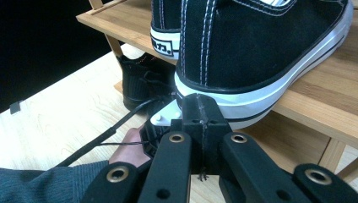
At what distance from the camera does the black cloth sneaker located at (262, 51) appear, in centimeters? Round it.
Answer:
About 12 cm.
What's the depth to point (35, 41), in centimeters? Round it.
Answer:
About 55 cm.
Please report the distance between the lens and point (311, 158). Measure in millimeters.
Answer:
About 290 mm.
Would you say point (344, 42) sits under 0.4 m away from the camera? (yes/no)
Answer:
Yes.
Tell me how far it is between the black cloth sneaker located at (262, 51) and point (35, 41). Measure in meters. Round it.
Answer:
About 0.67 m.
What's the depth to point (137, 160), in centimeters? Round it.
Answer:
About 26 cm.
